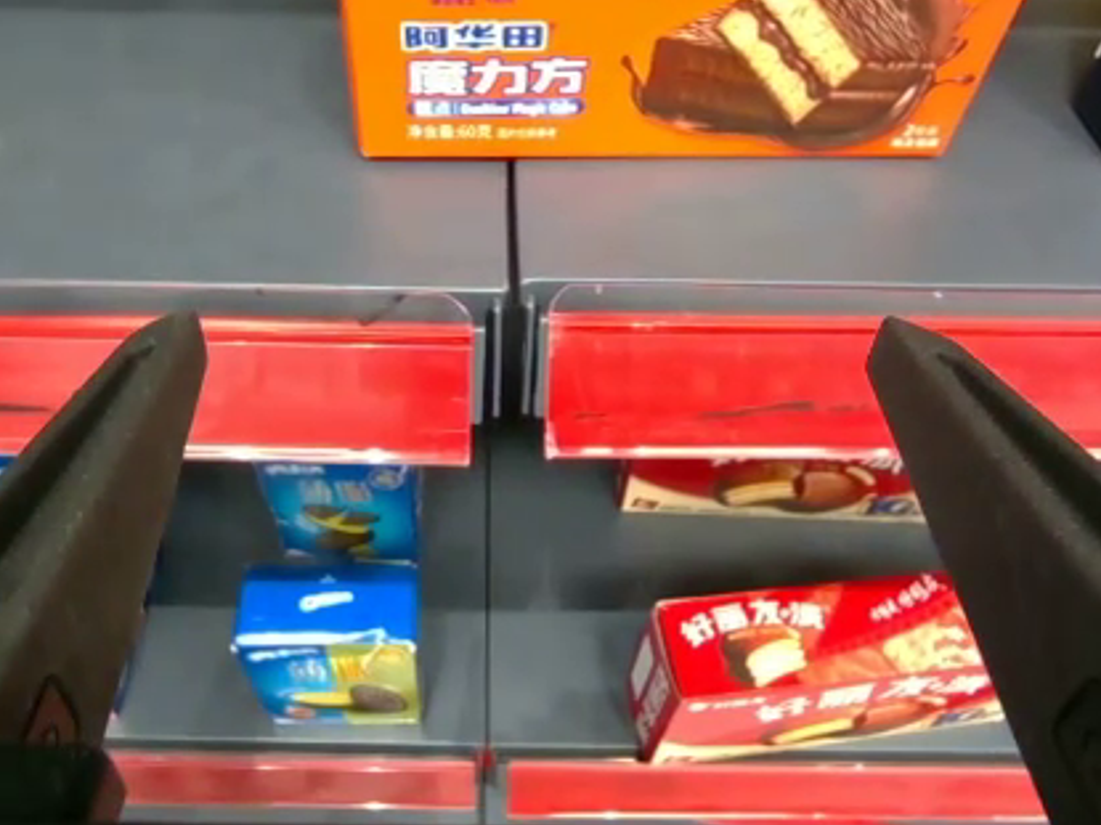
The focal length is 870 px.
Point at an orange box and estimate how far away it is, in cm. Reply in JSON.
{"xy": [582, 22], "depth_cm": 23.3}
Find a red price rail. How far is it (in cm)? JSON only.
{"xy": [335, 391], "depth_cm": 24.1}
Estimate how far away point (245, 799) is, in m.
0.558
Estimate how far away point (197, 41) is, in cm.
30.6
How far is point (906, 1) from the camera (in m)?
0.230
